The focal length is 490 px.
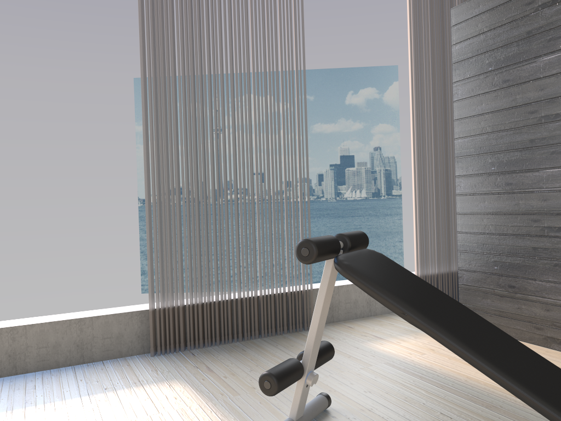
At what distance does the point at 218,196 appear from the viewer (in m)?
3.01

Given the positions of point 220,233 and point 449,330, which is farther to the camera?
point 220,233

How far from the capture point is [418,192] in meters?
3.75

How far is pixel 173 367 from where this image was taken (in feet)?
8.60

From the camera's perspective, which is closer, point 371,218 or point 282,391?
point 282,391

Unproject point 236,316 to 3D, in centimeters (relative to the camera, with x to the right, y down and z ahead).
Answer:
(-28, 68, 311)

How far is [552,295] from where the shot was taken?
8.87 feet

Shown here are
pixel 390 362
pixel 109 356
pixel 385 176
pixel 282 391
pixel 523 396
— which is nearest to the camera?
pixel 523 396

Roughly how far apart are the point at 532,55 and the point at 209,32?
190 cm

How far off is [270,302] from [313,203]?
29.3 m

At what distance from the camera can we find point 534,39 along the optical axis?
2.74 m

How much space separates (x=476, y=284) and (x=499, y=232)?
1.30 feet

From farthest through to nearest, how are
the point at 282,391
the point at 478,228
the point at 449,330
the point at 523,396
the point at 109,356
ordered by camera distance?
the point at 478,228 > the point at 109,356 > the point at 282,391 > the point at 449,330 > the point at 523,396

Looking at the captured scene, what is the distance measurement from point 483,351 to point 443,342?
0.36 ft

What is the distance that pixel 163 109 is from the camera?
113 inches

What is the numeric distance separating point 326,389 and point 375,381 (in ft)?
0.83

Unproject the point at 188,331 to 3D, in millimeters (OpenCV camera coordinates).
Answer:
(-552, 726, 2920)

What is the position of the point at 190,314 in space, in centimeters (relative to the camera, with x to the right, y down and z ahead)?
(-54, 63, 293)

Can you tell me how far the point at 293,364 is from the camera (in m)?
1.73

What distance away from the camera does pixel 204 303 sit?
2970 millimetres

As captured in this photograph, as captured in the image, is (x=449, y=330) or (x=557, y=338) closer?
(x=449, y=330)

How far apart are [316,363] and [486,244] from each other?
1.75 meters

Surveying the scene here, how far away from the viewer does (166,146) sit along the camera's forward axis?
2882 mm
